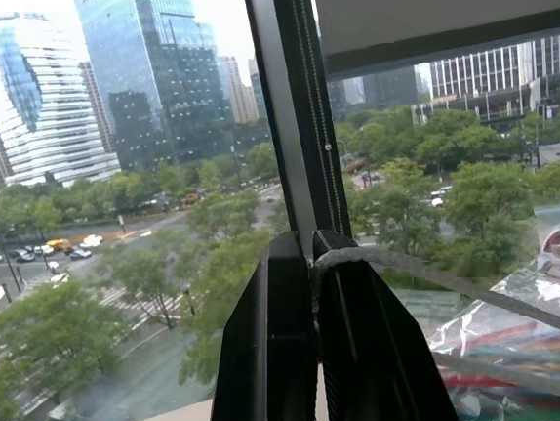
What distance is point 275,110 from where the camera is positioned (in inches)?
31.17

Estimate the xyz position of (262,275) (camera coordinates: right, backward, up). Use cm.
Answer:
(-0.3, -7.5, -1.3)

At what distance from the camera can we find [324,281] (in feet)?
0.249

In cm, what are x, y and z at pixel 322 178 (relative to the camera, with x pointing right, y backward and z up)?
(8.0, -74.0, 6.1)

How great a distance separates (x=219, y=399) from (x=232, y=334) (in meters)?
0.011

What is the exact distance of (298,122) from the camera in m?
0.715

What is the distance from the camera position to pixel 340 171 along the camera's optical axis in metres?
0.741

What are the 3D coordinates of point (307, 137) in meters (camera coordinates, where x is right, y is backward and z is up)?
(0.051, -0.722, 0.137)

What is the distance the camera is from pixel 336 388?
68 millimetres

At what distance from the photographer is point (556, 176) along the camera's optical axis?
999 mm

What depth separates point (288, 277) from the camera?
0.072 m

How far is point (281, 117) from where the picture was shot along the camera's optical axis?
2.543 ft

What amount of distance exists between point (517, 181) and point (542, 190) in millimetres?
99

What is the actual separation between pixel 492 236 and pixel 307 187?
21.23 inches

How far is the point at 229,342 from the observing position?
6.5cm
